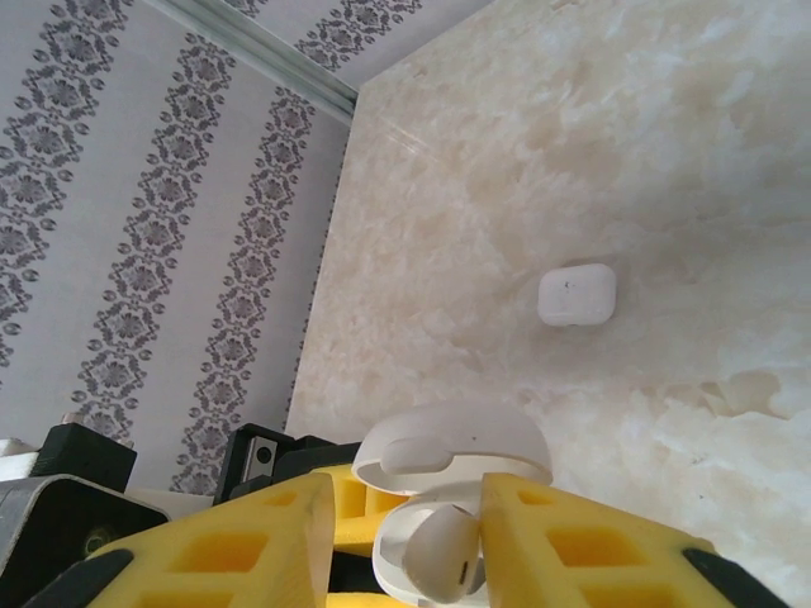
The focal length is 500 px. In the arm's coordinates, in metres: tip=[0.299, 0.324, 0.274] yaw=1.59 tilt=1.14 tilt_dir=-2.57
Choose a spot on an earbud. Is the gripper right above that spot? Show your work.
Earbud: pixel (440, 557)
Going straight down, the gripper lands at: (452, 500)
Gap right in the image ~ 0.001 m
Gap up in the image ~ -0.010 m
Image right, in the arm's axes = (cos(yaw), sin(yaw)) = (cos(1.59), sin(1.59)) = (-0.019, 1.000)
Image up, in the arm's axes = (-sin(yaw), cos(yaw)) = (-1.000, -0.019)
Move = gap right * image right + gap up * image up = 0.001 * (-0.019, 1.000) + (-0.010) * (-1.000, -0.019) = (0.010, 0.001) m
Target = tip + move = (0.299, 0.324) + (0.010, 0.001) = (0.309, 0.325) m
Length of the move = sqrt(0.010**2 + 0.001**2) = 0.010 m
Lined up (within 0.02 m)? 0.010 < 0.02, so yes
